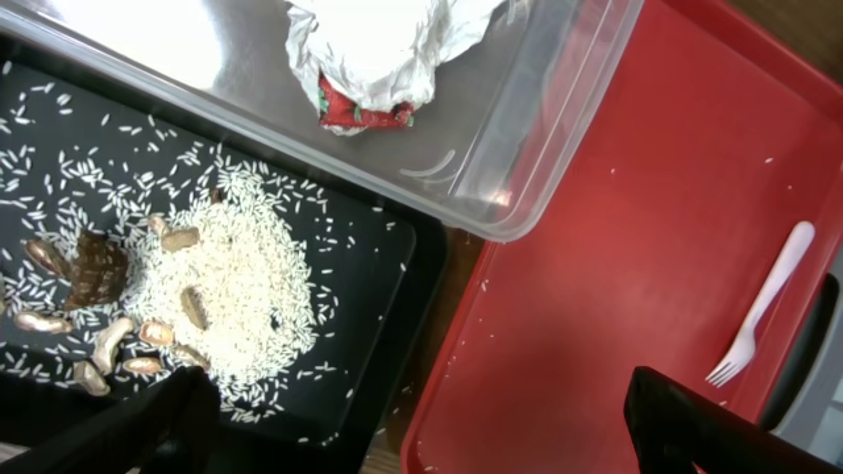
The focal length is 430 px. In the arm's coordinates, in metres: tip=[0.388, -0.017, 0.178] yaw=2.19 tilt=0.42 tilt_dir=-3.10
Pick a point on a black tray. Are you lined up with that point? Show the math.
Black tray: pixel (385, 306)
Where the gripper would land: (351, 258)
Gap right in the image ≈ 0.023 m
Gap up in the image ≈ -0.033 m
Image right, in the arm's axes = (cos(yaw), sin(yaw)) = (cos(2.19), sin(2.19)) = (-0.580, 0.814)
Image up, in the arm's axes = (-sin(yaw), cos(yaw)) = (-0.814, -0.580)
Move = gap right * image right + gap up * image up = 0.023 * (-0.580, 0.814) + (-0.033) * (-0.814, -0.580) = (0.014, 0.038) m
Target = tip + move = (0.388, -0.017) + (0.014, 0.038) = (0.402, 0.021) m
Distance to move = sqrt(0.014^2 + 0.038^2) = 0.040 m
Lined up (within 0.02 m)? 0.040 >= 0.02, so no
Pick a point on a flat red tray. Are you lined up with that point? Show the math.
Flat red tray: pixel (593, 331)
Where the gripper would land: (351, 258)
Gap right in the image ≈ 0.183 m
Gap up in the image ≈ -0.062 m
Image right, in the arm's axes = (cos(yaw), sin(yaw)) = (cos(2.19), sin(2.19)) = (-0.580, 0.814)
Image up, in the arm's axes = (-sin(yaw), cos(yaw)) = (-0.814, -0.580)
Move = gap right * image right + gap up * image up = 0.183 * (-0.580, 0.814) + (-0.062) * (-0.814, -0.580) = (-0.056, 0.185) m
Target = tip + move = (0.388, -0.017) + (-0.056, 0.185) = (0.332, 0.168) m
Distance to move = sqrt((-0.056)^2 + 0.185^2) = 0.193 m
Lined up (within 0.02 m)? 0.193 >= 0.02, so no
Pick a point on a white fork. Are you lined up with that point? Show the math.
White fork: pixel (764, 303)
Where the gripper would land: (351, 258)
Gap right in the image ≈ 0.348 m
Gap up in the image ≈ -0.048 m
Image right, in the arm's axes = (cos(yaw), sin(yaw)) = (cos(2.19), sin(2.19)) = (-0.580, 0.814)
Image up, in the arm's axes = (-sin(yaw), cos(yaw)) = (-0.814, -0.580)
Move = gap right * image right + gap up * image up = 0.348 * (-0.580, 0.814) + (-0.048) * (-0.814, -0.580) = (-0.163, 0.311) m
Target = tip + move = (0.388, -0.017) + (-0.163, 0.311) = (0.225, 0.294) m
Distance to move = sqrt((-0.163)^2 + 0.311^2) = 0.351 m
Lined up (within 0.02 m)? 0.351 >= 0.02, so no
